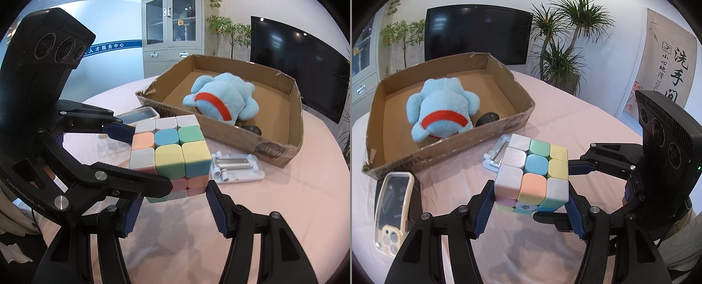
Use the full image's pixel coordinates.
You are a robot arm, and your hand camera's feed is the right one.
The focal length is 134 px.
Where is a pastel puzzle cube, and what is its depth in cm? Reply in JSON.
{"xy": [531, 175], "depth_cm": 9.7}
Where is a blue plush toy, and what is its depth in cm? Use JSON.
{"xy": [439, 109], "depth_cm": 21.0}
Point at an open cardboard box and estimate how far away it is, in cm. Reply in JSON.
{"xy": [505, 129], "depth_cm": 30.7}
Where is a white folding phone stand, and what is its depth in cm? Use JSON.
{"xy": [494, 155], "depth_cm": 26.1}
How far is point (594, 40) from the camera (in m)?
1.196
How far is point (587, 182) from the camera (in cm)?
26.7
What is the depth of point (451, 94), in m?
0.235
